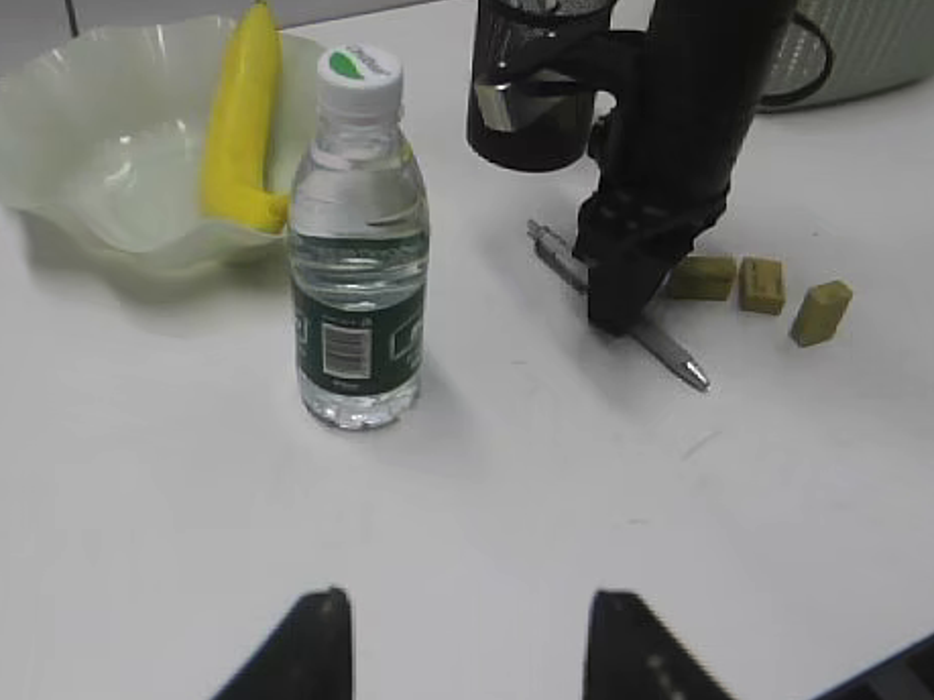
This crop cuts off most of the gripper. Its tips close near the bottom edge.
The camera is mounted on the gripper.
Measured left/right from the fingertips, the bottle sits 1.5 inches left.
Measured along the approach axis, the fingertips are short of the bottle by 11.1 inches.
The lateral move that lines the hand up with the banana is 4.5 inches left.
